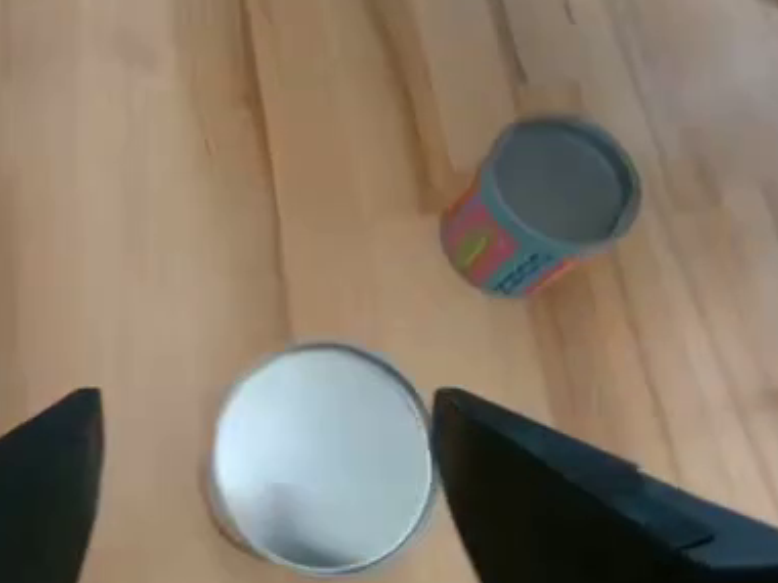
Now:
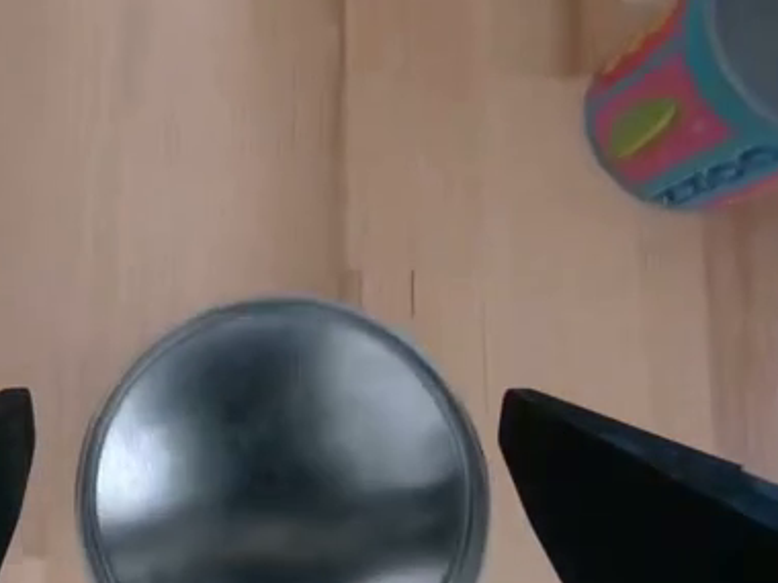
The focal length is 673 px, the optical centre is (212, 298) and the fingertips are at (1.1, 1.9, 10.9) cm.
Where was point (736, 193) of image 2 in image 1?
[538, 283]
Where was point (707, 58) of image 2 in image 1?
[496, 204]
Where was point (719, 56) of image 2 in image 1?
[502, 203]
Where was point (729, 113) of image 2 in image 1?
[515, 235]
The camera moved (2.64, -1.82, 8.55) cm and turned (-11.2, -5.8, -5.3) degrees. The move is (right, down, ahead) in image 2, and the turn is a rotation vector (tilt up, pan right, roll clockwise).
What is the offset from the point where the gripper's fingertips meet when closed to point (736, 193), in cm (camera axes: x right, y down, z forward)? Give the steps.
Match in image 1: (538, 283)
Lens distortion: small
Corrected for the turn = (538, 283) rotated by (11.2, 5.8, 5.3) degrees = (641, 181)
Parallax in x = 641 - 736 = -95 px
Pixels from centre = 641 - 212 = 429 px
Depth = (focal length * move right - pixels from centre * move ahead) / parallax = (673 * 2.64 - 429 * 8.55) / (-95) = (1776.72 - 3667.95) / (-95) = -1891.23 / (-95) = 19.9 cm
Right of the camera: about 15.7 cm
Down from the camera: about -3.2 cm
From the fingertips = (right, down, depth) - fingertips = (15.7, -3.2, 19.9) - (1.1, 1.9, 10.9) = (14.6, -5.1, 9.0) cm
Between the fingers? no
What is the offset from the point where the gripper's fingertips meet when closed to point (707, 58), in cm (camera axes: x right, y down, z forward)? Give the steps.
Match in image 1: (496, 204)
Lens distortion: small
Corrected for the turn = (496, 204) rotated by (11.2, 5.8, 5.3) degrees = (611, 89)
Parallax in x = 611 - 707 = -96 px
Pixels from centre = 611 - 212 = 399 px
Depth = (focal length * move right - pixels from centre * move ahead) / parallax = (673 * 2.64 - 399 * 8.55) / (-96) = (1776.72 - 3411.45) / (-96) = -1634.73 / (-96) = 17.0 cm
Right of the camera: about 12.7 cm
Down from the camera: about -6.2 cm
From the fingertips = (right, down, depth) - fingertips = (12.7, -6.2, 17.0) - (1.1, 1.9, 10.9) = (11.6, -8.1, 6.1) cm
Between the fingers? no
